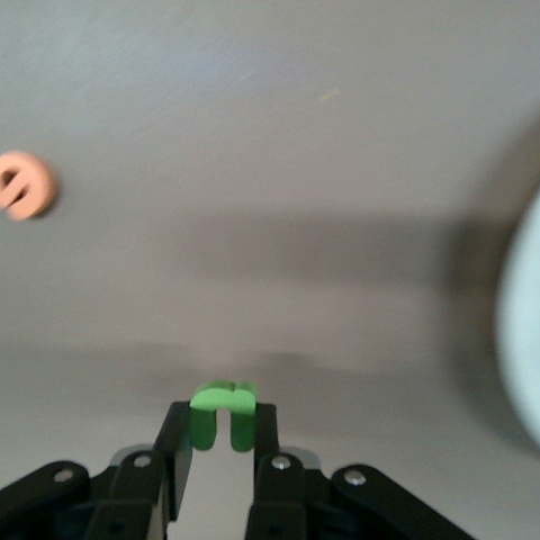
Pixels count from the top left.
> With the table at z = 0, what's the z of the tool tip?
2 in
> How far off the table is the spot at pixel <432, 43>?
0 in
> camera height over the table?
7 in
